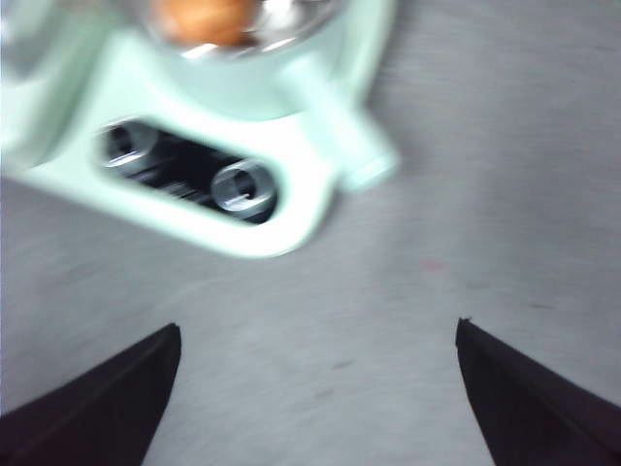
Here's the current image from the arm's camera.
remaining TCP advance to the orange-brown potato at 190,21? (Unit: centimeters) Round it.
16 centimeters

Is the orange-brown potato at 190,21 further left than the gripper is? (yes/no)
yes

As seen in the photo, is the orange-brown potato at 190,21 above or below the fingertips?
above

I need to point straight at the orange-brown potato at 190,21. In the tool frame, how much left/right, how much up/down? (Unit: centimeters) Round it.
7 centimeters to the left / 9 centimeters up

